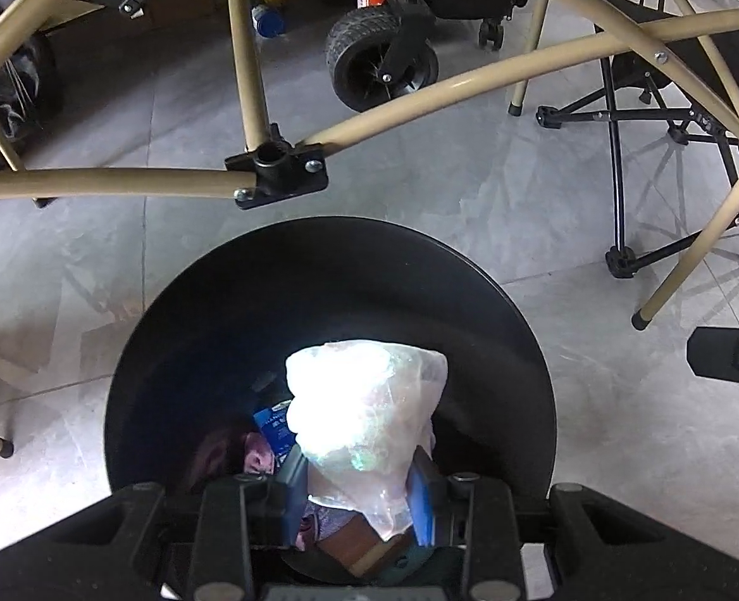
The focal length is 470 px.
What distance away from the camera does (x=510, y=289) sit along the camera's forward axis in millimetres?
575

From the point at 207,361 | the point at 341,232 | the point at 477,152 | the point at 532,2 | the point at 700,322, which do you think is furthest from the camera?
the point at 532,2

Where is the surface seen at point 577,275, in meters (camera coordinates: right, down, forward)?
(0.277, -0.037, 0.590)

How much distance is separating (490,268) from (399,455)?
0.496 metres

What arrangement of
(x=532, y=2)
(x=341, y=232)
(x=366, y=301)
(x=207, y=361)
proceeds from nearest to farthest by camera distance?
(x=341, y=232) → (x=207, y=361) → (x=366, y=301) → (x=532, y=2)

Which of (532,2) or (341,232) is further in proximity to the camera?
(532,2)

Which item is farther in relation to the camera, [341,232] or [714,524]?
[714,524]

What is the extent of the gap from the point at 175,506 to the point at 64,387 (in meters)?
0.535

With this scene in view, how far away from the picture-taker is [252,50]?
0.823 feet

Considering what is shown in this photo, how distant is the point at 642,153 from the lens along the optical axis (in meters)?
0.742

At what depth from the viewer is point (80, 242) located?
2.009ft

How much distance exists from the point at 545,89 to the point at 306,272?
0.764m

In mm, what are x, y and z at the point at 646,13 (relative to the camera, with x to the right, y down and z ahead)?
(415, -441, 523)

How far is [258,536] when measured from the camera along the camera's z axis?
0.093 meters

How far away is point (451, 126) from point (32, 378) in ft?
2.397

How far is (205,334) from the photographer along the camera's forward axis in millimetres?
280

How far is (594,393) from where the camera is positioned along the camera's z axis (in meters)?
0.504

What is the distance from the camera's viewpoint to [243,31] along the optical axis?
0.828ft

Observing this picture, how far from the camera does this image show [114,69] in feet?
2.867

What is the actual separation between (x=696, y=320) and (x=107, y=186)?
2.291 ft

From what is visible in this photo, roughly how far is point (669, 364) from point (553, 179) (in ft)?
1.079

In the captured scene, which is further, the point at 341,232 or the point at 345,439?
the point at 341,232

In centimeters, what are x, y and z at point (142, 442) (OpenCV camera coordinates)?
(-12.2, 7.5, 22.5)
